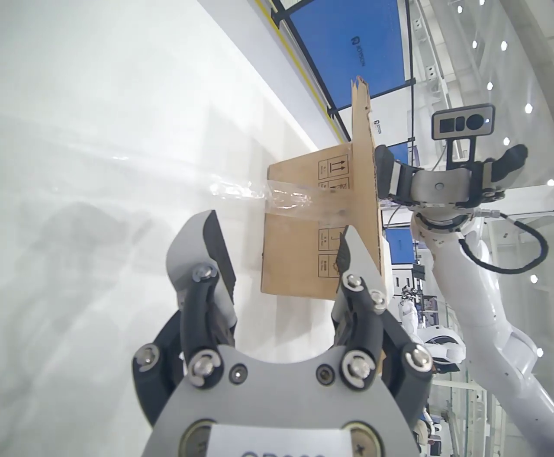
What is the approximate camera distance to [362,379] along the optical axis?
5.6cm

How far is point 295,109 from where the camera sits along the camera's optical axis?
6.894 feet

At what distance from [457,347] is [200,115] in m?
2.109

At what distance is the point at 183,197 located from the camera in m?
0.244

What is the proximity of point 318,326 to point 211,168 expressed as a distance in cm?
46.2

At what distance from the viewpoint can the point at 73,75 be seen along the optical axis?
0.159 metres

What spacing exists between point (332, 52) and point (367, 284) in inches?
114.57

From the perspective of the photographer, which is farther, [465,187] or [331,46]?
[331,46]

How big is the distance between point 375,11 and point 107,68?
8.649 ft

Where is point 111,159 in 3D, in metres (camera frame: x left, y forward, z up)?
(0.158, 0.184, 0.064)

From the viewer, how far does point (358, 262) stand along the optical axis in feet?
0.330

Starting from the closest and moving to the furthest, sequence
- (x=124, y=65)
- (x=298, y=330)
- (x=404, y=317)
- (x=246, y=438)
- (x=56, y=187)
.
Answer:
1. (x=246, y=438)
2. (x=56, y=187)
3. (x=124, y=65)
4. (x=298, y=330)
5. (x=404, y=317)

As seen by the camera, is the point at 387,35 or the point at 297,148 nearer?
the point at 297,148

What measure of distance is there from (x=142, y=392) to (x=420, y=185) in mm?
282

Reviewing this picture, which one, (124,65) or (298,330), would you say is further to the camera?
(298,330)

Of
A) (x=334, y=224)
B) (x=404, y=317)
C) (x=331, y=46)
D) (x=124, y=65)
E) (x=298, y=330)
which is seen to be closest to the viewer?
(x=124, y=65)

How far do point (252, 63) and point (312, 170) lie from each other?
1.645 meters

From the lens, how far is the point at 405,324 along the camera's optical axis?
1.720 m

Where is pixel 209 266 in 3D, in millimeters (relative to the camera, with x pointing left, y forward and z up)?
(30, 85, -16)

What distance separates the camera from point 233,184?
31.8 cm

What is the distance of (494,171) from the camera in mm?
180

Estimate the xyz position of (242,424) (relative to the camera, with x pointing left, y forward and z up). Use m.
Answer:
(0.010, 0.050, -0.050)

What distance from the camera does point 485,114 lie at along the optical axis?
8.46 inches
